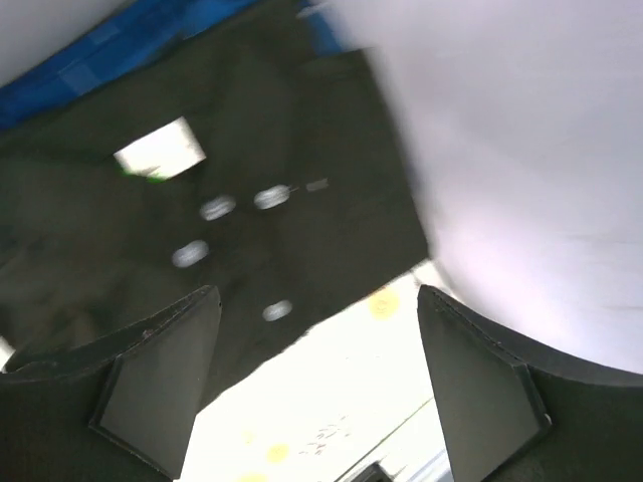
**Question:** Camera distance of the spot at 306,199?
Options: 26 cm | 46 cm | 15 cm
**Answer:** 26 cm

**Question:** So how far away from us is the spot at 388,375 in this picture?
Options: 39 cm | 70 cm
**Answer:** 39 cm

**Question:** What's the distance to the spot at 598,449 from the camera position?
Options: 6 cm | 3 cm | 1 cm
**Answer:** 6 cm

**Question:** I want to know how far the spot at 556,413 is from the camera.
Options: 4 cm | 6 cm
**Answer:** 6 cm

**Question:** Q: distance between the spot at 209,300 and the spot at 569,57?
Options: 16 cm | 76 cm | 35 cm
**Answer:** 16 cm

